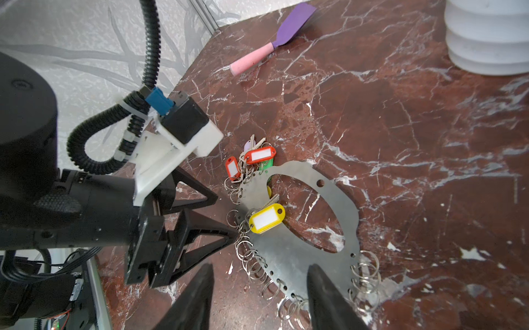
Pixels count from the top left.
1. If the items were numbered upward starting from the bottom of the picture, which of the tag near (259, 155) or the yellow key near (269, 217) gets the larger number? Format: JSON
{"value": "the tag"}
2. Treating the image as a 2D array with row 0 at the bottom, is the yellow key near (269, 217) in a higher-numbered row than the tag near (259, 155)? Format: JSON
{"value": "no"}
